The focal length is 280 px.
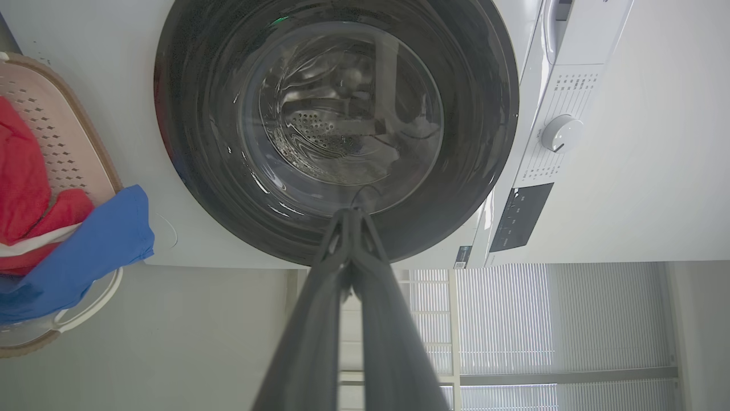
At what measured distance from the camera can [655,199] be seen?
544mm

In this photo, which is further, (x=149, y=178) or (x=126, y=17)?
(x=149, y=178)

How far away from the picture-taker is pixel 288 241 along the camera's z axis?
48.7cm

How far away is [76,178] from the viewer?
15.22 inches

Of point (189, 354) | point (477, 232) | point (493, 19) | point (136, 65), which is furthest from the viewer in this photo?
point (189, 354)

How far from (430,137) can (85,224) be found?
18.78 inches

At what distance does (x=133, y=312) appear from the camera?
601mm

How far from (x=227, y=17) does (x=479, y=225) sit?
497 mm

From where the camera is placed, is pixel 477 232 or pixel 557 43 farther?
pixel 477 232

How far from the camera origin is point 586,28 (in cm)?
34.4

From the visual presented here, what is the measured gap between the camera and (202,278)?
82.8 centimetres

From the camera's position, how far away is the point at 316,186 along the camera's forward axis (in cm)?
51.2

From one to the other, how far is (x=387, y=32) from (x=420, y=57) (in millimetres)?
52

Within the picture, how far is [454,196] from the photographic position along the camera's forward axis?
44.1 centimetres

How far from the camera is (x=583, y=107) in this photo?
0.410m

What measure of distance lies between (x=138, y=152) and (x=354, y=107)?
35.8 cm

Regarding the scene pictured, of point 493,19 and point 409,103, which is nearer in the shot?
point 493,19

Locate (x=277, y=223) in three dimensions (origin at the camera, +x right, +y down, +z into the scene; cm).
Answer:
(-14.6, 4.6, 47.7)

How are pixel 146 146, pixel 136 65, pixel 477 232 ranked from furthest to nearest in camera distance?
pixel 477 232, pixel 146 146, pixel 136 65

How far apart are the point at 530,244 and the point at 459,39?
1.484 feet

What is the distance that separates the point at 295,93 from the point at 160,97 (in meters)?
0.178

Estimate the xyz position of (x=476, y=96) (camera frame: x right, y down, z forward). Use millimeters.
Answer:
(149, -131, 363)

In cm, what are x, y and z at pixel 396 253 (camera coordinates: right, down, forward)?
(6.0, 10.1, 49.5)
